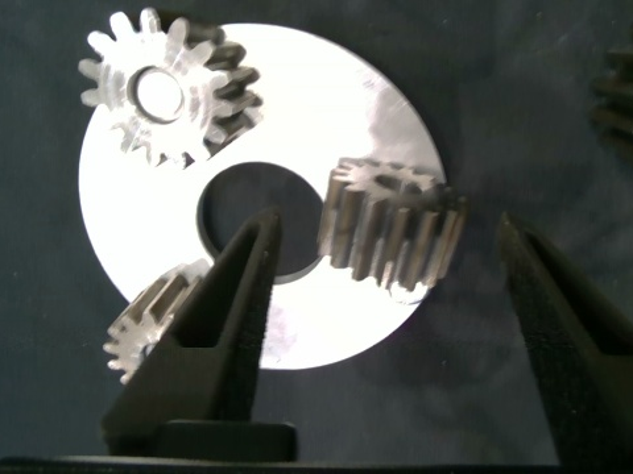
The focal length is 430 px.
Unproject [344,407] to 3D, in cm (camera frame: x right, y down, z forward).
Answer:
(1.4, 8.3, 20.7)

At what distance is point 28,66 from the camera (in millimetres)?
154

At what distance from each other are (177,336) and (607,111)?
0.145 m

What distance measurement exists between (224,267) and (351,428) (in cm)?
14.8

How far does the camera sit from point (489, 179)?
15.2cm

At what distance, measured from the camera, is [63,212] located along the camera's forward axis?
178 mm

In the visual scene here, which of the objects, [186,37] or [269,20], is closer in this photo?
[186,37]

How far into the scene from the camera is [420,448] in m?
0.214

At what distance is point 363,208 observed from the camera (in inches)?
4.58

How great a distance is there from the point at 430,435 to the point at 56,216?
0.641 feet

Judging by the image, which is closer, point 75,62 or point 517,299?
point 517,299

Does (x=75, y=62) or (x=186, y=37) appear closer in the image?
(x=186, y=37)

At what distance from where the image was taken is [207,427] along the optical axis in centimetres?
6.3

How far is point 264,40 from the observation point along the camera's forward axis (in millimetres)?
131

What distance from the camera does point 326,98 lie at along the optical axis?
13.7 cm

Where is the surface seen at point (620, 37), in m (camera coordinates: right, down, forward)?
(0.098, -0.064, 0.128)

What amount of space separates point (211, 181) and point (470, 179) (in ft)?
0.311
